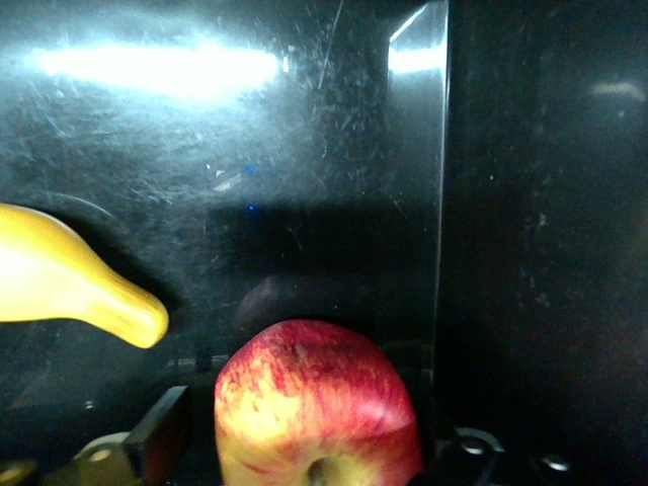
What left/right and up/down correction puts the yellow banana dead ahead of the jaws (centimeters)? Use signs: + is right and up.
(-8.0, +5.6)
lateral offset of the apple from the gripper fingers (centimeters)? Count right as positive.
+0.7
